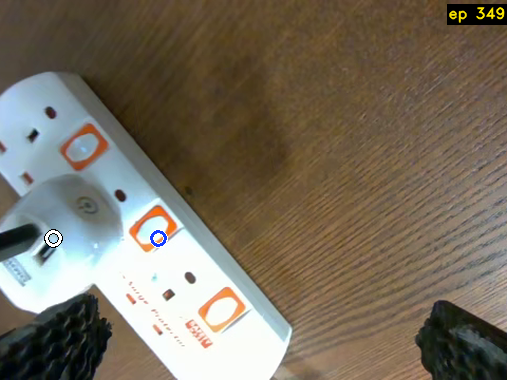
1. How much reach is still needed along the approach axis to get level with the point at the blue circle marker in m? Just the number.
0.082
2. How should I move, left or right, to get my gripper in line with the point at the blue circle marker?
left
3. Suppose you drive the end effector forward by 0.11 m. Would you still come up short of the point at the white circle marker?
No.
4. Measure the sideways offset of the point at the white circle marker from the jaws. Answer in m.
left: 0.095
